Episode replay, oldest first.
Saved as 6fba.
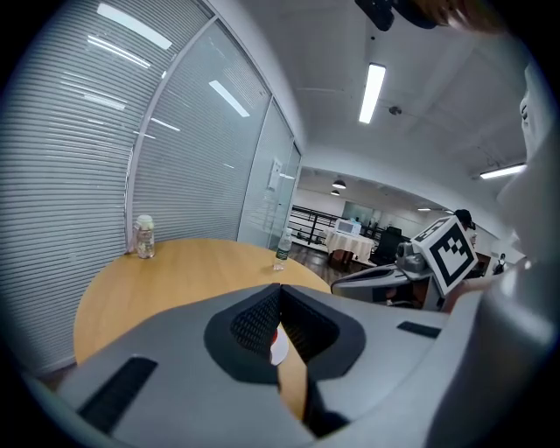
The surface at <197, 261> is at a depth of 0.54 m.
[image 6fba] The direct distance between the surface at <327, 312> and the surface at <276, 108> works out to 2.14 m.
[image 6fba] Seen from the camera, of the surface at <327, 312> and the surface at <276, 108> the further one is the surface at <276, 108>.
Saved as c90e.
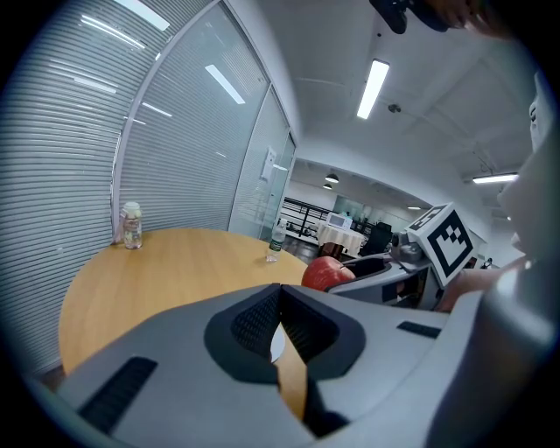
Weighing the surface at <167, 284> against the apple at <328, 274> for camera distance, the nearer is the apple at <328, 274>.
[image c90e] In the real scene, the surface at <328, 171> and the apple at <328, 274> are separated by 4.60 m, point to point.
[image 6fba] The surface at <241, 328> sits 0.06 m from the camera.
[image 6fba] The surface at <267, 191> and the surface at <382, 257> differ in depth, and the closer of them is the surface at <267, 191>.
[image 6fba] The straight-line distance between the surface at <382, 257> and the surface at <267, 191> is 2.70 m.
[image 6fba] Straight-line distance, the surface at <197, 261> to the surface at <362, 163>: 3.65 m.
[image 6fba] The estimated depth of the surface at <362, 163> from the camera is 2.76 m.
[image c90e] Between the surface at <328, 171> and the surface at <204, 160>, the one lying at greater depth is the surface at <328, 171>.
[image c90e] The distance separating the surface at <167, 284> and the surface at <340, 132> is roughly 3.92 m.
